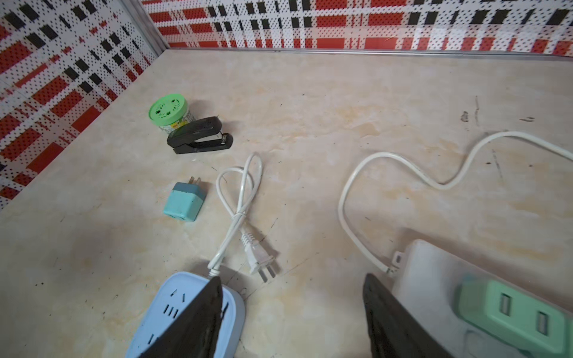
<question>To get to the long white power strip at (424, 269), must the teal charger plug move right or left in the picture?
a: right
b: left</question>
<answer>a</answer>
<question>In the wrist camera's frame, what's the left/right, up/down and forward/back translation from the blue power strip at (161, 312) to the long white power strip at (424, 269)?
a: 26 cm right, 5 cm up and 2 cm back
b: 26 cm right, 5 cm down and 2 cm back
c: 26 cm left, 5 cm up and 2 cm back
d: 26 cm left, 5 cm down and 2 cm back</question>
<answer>a</answer>
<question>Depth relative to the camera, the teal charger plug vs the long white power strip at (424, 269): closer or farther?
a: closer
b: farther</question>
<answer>b</answer>
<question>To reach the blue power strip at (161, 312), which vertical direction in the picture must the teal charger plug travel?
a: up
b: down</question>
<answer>b</answer>
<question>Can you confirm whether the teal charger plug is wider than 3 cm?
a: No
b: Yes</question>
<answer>b</answer>
